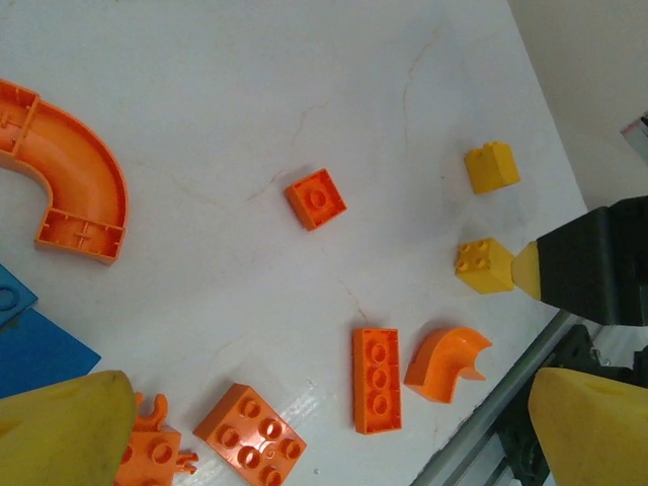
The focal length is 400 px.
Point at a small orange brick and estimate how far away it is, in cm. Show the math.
Position in the image: (316, 201)
Opposite edges: (304, 178), (326, 221)
Span in pixels = sqrt((326 - 304)^2 + (221 - 178)^2) = 48 px
Physical span: about 3.2 cm
Depth = focal length * physical span / span in pixels = 400 * 3.2 / 48 = 26.7 cm
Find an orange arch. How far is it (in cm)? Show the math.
Position in the image: (48, 146)
Opposite edges: (25, 89), (102, 262)
Span in pixels = sqrt((102 - 25)^2 + (262 - 89)^2) = 189 px
Physical span: about 8.0 cm
Depth = focal length * physical span / span in pixels = 400 * 8.0 / 189 = 16.9 cm
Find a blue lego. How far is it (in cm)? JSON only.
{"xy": [42, 354], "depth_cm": 14.4}
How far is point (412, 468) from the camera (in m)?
0.273
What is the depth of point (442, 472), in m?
0.285
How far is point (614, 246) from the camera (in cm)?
19.9
